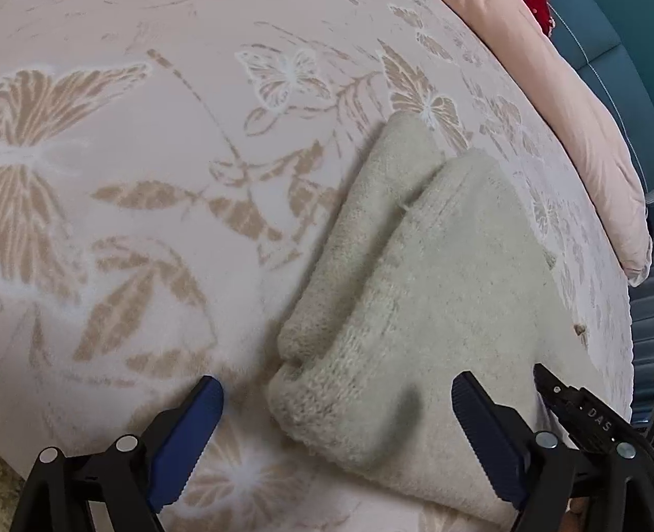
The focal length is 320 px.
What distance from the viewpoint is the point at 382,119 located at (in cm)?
21.4

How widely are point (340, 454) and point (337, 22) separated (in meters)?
0.32

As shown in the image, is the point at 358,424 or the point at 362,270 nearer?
the point at 358,424

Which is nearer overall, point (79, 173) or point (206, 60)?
point (79, 173)

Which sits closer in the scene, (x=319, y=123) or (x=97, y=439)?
(x=97, y=439)

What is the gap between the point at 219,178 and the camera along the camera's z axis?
0.13 metres

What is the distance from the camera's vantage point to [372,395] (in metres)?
0.11

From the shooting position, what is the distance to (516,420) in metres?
0.07

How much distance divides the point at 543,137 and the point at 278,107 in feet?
2.33

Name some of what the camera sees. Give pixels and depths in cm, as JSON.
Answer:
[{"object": "pink butterfly-print cover", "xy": [78, 169], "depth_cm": 9.6}]

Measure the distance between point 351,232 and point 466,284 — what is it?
0.08 m

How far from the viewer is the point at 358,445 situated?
0.11 metres

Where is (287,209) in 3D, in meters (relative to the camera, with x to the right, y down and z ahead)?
(-0.018, -0.026, 0.146)

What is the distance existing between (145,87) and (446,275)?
181 millimetres

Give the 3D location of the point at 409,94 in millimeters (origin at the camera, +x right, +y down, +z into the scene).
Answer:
(74, -158, 253)

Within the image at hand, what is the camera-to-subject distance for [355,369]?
10.8 cm

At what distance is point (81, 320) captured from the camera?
0.09 metres

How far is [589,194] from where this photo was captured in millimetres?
837
